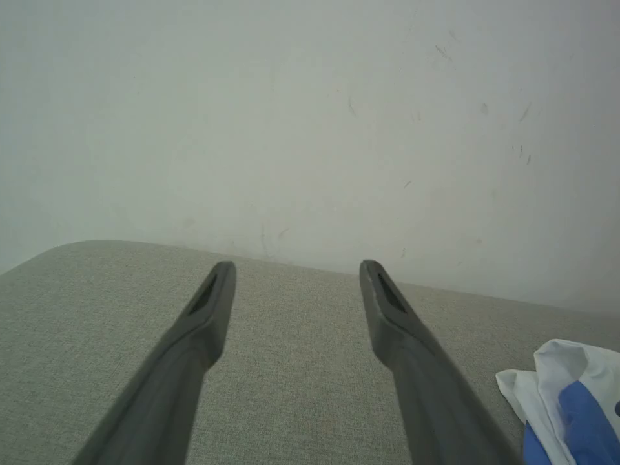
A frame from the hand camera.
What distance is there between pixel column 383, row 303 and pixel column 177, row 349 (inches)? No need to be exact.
2 inches
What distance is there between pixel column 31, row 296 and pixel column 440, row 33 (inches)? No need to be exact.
23 inches
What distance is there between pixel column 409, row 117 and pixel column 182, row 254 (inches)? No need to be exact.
15 inches
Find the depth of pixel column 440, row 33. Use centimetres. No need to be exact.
42 centimetres
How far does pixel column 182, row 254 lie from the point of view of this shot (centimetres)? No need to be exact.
43 centimetres
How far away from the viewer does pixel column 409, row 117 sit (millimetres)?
475 millimetres
